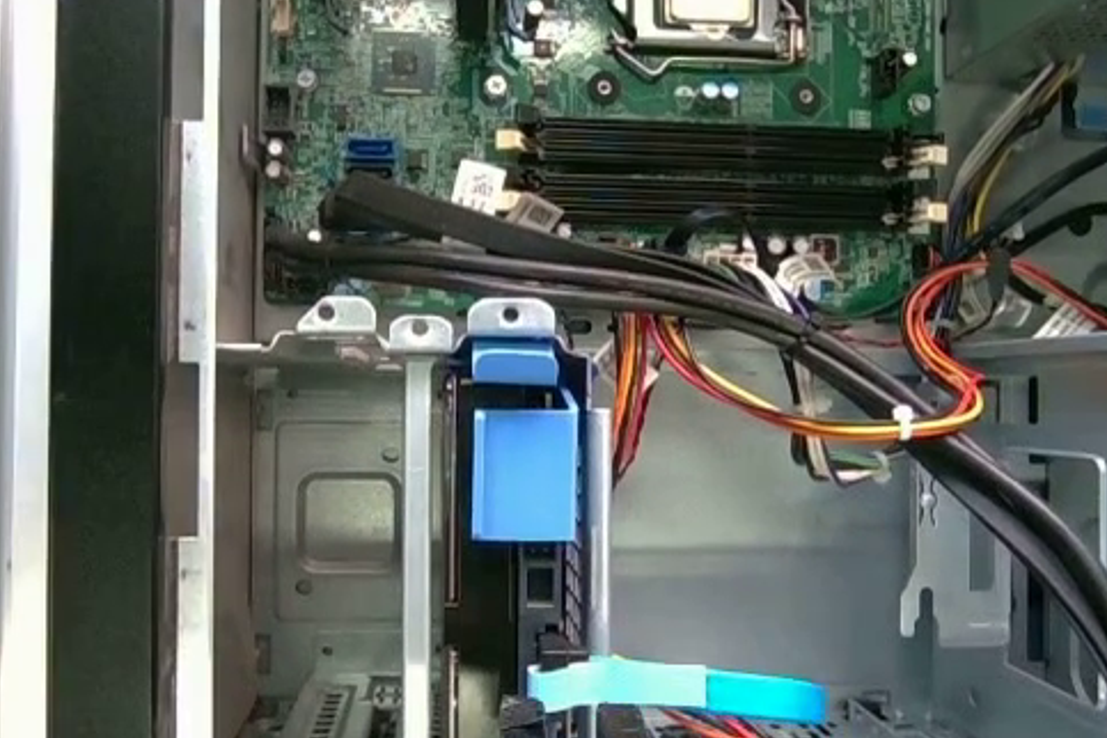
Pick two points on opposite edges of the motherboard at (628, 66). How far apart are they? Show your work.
Actual span: about 24.6 cm
Opposite edges: (264, 66), (933, 66)
Span in the image = 933 - 264 = 669 px
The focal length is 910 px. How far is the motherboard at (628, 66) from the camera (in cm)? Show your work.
Depth = focal length * actual span / span in the image = 910 * 24.6 / 669 = 33.5 cm
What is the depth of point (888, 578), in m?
0.350
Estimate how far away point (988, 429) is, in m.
0.305
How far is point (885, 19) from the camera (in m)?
0.336
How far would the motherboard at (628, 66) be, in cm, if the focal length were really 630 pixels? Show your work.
Depth = focal length * actual span / span in the image = 630 * 24.6 / 669 = 23.2 cm
